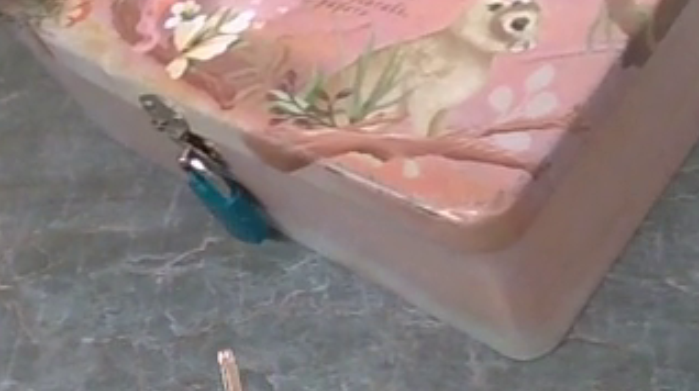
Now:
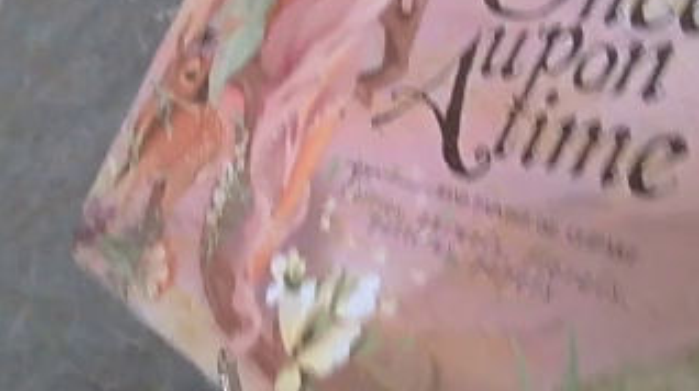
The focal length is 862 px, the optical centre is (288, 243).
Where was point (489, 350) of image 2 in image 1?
[322, 40]
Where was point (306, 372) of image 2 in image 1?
[192, 59]
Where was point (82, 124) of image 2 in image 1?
out of view
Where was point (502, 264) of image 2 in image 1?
[338, 1]
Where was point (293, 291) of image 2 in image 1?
[187, 20]
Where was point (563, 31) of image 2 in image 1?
out of view
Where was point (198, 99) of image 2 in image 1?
out of view
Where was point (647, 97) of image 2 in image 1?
out of view
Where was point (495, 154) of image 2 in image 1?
out of view
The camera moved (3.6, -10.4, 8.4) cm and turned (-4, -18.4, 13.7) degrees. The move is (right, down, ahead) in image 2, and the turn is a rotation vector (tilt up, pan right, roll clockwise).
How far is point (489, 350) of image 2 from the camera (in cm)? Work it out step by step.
Same point in image 1: (322, 40)
Lens distortion: small
Corrected for the turn = (322, 40) rotated by (4, 18.4, -13.7) degrees = (551, -76)
Disparity in y = -76 - 350 = -426 px
Pixels from centre = -76 - 243 = -319 px
Depth = (focal length * move down - pixels from centre * move ahead) / disparity = (862 * (-10.4) - (-319) * 8.4) / (-426) = (-8964.8 - (-2679.6)) / (-426) = -6285.2 / (-426) = 14.8 cm
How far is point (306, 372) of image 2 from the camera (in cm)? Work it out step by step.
Same point in image 1: (192, 59)
Lens distortion: small
Corrected for the turn = (192, 59) rotated by (4, 18.4, -13.7) degrees = (420, -11)
Disparity in y = -11 - 372 = -383 px
Pixels from centre = -11 - 243 = -254 px
Depth = (focal length * move down - pixels from centre * move ahead) / disparity = (862 * (-10.4) - (-254) * 8.4) / (-383) = (-8964.8 - (-2133.6)) / (-383) = -6831.2 / (-383) = 17.8 cm
